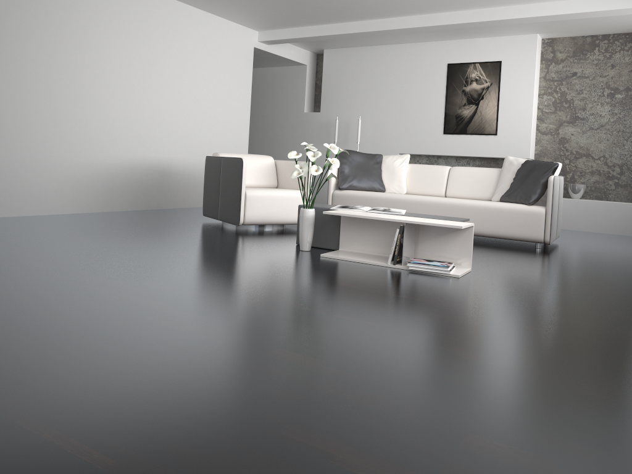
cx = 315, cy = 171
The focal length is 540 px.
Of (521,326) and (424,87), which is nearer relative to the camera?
(521,326)

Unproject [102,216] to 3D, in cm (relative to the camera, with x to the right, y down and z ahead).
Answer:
(-210, 45, 536)

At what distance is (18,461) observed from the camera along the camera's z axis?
3.64ft

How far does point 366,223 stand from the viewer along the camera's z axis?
12.9 ft

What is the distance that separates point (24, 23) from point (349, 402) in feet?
16.0

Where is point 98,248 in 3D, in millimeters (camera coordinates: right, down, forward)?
(-1442, 508, 3601)

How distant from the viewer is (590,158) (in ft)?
22.9

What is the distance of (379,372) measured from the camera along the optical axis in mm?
1703

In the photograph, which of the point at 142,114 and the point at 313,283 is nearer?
the point at 313,283

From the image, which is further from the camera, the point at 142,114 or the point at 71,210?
the point at 142,114

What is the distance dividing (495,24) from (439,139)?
1953mm

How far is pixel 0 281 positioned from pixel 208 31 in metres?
4.98

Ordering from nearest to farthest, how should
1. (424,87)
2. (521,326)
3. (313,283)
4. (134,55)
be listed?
(521,326)
(313,283)
(134,55)
(424,87)

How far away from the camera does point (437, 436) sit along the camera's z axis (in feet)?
4.32

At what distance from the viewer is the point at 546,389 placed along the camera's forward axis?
1.64m

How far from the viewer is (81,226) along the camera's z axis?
4615 mm

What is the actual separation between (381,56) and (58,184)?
194 inches

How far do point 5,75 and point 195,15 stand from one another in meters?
2.55

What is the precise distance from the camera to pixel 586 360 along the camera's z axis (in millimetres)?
1931

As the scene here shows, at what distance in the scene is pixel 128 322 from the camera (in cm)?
206

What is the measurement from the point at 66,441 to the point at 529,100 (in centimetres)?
696

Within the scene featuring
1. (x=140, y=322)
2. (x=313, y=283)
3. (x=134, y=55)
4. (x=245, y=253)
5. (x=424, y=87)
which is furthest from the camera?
(x=424, y=87)

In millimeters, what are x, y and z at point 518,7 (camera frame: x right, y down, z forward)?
(2212, -1797, 5929)
